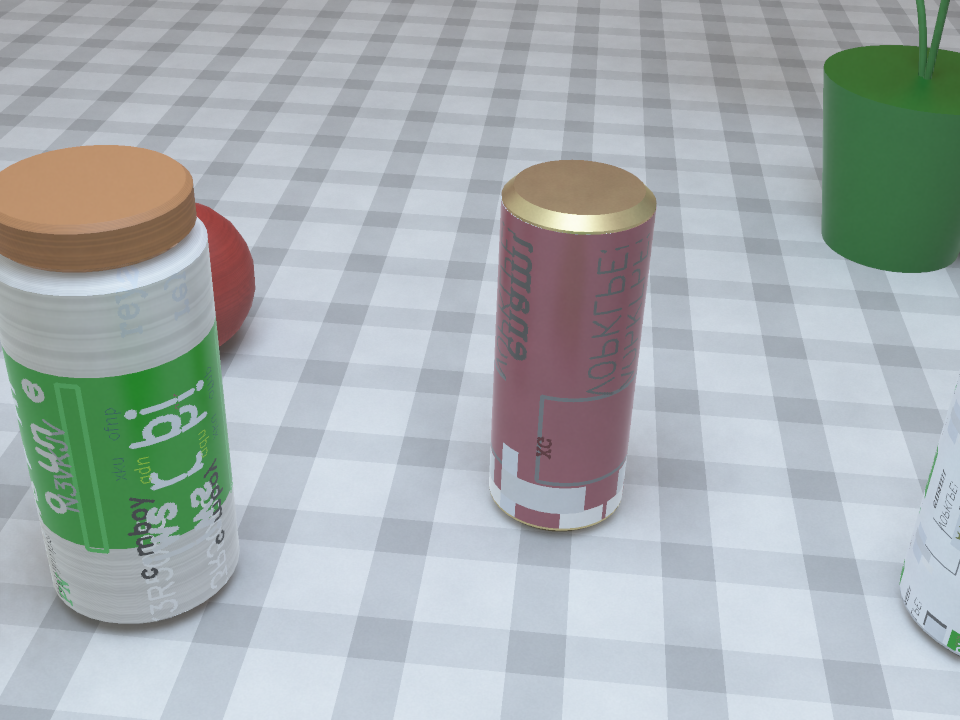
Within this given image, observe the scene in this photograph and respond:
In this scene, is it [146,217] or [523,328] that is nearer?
[146,217]

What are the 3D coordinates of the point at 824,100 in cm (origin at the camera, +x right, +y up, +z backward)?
(18.3, 13.8, -64.2)

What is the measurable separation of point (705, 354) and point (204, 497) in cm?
27.0

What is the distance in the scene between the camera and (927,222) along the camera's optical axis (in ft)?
2.065

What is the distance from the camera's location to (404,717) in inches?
15.21

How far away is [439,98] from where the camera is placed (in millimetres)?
852

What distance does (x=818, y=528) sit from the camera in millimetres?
471

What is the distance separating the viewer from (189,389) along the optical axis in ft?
1.231

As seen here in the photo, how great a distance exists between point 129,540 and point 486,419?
18.1 cm

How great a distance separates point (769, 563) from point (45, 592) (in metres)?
0.263

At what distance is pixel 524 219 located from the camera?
39.8 cm

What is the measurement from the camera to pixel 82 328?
0.346 meters

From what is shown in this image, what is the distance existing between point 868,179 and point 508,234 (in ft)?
0.966

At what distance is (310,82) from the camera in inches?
34.32

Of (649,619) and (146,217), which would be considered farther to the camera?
(649,619)

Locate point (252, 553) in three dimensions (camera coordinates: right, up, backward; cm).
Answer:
(-8.4, -7.2, -44.9)

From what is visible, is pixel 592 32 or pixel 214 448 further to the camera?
pixel 592 32
